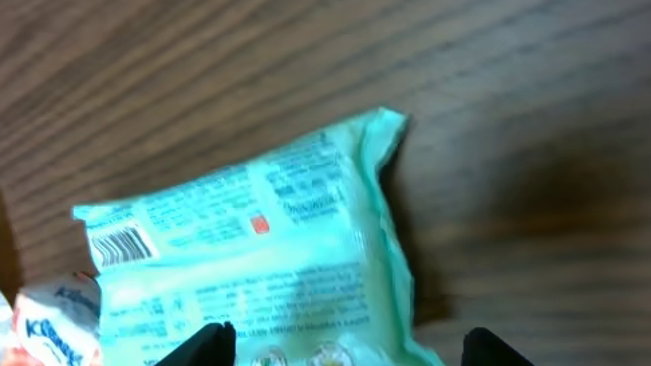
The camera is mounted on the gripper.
| farther from lens, the barcode at x=118, y=244 or the teal packet at x=248, y=259 | the barcode |
| depth to the spot at pixel x=224, y=161 | 162 mm |
| shallower of the spot at pixel x=472, y=11 and the spot at pixel x=4, y=38 | the spot at pixel x=472, y=11 |
| the spot at pixel x=560, y=95 depth from viewpoint | 118 mm |
| the spot at pixel x=348, y=154 depth estimate | 123 mm |
| viewer distance to the spot at pixel x=591, y=50 | 114 mm |
